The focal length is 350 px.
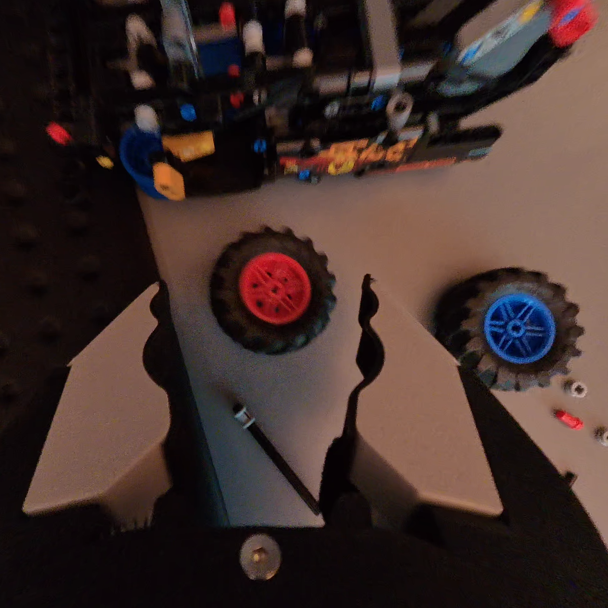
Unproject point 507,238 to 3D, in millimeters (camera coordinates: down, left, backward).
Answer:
(-33, -102, -196)

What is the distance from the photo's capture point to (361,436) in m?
0.072

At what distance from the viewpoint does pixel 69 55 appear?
0.359ft

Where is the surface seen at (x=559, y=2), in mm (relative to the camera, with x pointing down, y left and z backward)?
(-80, -66, -105)

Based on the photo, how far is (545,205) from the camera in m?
0.201

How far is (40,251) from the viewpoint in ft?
0.476

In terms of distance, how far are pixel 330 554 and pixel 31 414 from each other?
2.58 inches

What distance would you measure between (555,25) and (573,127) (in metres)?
0.126

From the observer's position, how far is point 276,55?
0.136 m

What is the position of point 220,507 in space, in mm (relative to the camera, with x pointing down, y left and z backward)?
(94, 40, -153)

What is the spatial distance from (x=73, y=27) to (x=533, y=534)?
0.598 feet

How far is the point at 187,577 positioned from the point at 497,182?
217 millimetres

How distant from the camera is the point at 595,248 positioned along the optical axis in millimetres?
200

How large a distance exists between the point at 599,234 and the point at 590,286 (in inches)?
1.12

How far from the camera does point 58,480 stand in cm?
5.6

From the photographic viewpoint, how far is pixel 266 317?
0.148 metres

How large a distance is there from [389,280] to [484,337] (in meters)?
0.049

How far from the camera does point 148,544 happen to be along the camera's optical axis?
0.047 metres
